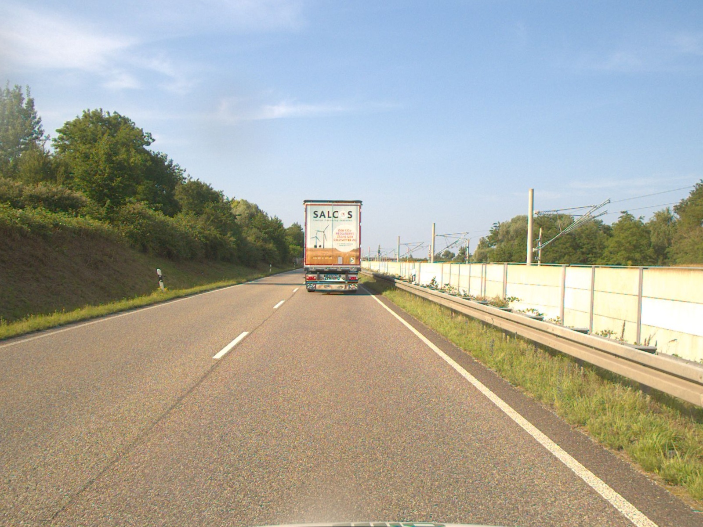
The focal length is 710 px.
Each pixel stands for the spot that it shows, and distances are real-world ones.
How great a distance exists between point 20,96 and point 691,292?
64.9m

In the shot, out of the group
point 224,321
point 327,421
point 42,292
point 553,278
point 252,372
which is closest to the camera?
point 327,421

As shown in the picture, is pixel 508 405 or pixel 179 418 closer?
pixel 179 418

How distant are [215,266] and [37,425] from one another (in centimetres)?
5694

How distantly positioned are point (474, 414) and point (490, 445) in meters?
1.31

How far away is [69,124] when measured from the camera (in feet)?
258

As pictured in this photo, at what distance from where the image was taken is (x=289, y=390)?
8.31 meters

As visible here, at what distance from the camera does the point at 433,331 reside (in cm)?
1542

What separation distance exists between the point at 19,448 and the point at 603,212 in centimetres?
4314

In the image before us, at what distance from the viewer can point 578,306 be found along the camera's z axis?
34086 millimetres

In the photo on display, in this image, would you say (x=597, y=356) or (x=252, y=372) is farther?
(x=252, y=372)

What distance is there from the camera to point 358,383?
348 inches

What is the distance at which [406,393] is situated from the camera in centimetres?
824

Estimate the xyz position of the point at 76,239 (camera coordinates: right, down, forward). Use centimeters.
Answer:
(-1272, -107, 3275)

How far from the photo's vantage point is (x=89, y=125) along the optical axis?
255ft

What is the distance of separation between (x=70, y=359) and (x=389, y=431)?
6.07 meters

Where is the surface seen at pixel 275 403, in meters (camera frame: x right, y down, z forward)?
(-0.81, 1.43, 7.62)

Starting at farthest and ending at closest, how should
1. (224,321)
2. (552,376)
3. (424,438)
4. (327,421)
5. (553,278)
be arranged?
1. (553,278)
2. (224,321)
3. (552,376)
4. (327,421)
5. (424,438)

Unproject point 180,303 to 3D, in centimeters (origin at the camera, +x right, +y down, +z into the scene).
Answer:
(-568, 126, 2358)

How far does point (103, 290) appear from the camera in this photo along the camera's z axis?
1113 inches

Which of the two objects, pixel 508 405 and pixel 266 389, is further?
pixel 266 389

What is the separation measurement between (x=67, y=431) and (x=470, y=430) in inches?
140

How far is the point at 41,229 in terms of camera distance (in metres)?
29.1
